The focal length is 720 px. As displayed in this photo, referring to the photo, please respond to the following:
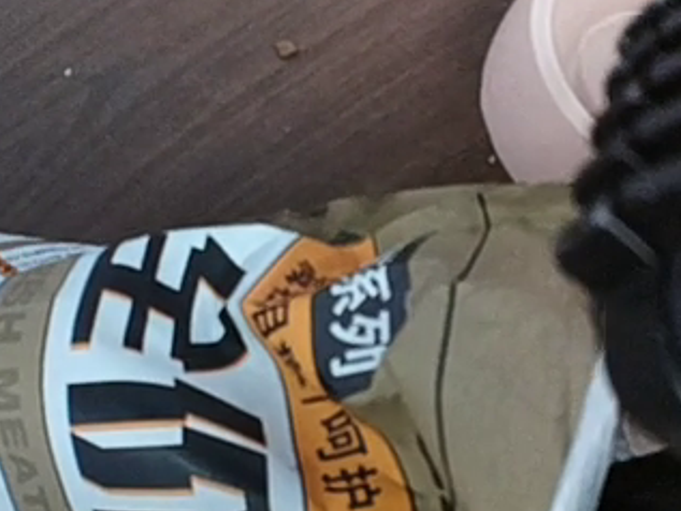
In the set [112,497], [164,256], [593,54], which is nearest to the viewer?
[112,497]

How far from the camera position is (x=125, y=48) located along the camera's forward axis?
34.3 centimetres

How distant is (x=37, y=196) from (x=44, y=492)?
211mm

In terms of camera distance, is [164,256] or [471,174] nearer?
[164,256]

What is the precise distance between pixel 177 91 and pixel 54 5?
3.96 inches

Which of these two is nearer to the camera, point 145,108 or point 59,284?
point 59,284

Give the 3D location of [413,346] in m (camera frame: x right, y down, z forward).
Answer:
(0.013, 0.016, 0.125)

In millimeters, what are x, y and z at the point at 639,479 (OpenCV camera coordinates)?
(54, 40, 118)

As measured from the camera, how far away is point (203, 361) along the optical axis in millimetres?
149

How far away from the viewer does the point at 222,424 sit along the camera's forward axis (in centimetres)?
14.2

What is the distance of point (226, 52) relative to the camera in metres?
0.335

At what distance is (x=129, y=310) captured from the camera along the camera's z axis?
0.503 ft

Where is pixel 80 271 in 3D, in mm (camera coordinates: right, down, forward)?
(-59, 2, 159)

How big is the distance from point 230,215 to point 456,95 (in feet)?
0.366

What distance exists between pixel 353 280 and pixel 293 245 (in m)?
0.023

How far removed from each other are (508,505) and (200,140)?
25.9 cm

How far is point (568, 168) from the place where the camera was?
0.264 m

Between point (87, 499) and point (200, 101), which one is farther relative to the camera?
point (200, 101)

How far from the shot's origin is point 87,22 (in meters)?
0.351

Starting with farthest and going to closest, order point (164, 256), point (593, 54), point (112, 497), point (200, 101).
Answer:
point (200, 101)
point (593, 54)
point (164, 256)
point (112, 497)

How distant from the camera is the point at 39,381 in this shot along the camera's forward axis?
145 millimetres

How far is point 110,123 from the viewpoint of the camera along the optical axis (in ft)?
1.087
